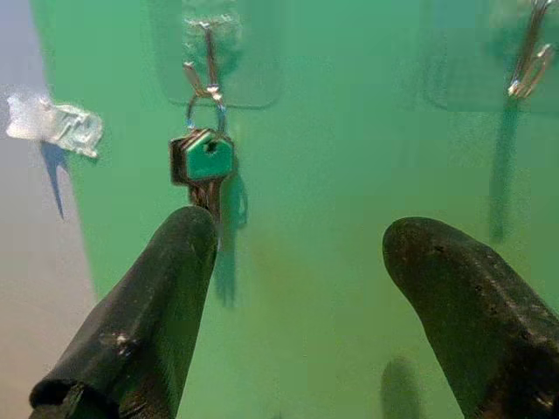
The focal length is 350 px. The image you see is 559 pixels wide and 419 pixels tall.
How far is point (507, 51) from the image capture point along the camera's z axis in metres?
0.10

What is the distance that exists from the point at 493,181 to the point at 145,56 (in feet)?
0.46

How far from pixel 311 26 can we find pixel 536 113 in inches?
2.92

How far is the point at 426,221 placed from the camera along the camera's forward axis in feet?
0.31

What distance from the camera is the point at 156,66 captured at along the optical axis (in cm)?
14.5

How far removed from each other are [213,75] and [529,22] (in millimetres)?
102

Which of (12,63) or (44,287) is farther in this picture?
(44,287)

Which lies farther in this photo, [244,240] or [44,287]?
[44,287]

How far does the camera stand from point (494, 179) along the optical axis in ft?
0.37

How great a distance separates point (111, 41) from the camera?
0.15 metres

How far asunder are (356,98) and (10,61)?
0.591 feet

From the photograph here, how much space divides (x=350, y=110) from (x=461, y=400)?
90 millimetres

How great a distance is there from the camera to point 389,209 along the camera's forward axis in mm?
129

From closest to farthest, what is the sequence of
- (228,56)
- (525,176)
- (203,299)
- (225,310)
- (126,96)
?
(203,299) < (525,176) < (228,56) < (126,96) < (225,310)

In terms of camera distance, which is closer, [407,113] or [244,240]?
[407,113]

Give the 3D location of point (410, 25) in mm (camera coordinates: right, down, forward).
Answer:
(40, -55, 107)

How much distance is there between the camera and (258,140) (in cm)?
14.0

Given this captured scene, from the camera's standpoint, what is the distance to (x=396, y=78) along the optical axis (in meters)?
0.11

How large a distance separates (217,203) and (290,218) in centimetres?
3.3

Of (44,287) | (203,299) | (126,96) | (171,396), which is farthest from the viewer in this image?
(44,287)

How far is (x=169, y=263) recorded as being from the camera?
7.0cm

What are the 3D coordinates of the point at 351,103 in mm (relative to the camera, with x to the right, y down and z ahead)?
(25, -35, 122)

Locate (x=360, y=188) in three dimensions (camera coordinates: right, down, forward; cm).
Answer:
(3.0, -0.6, 13.1)
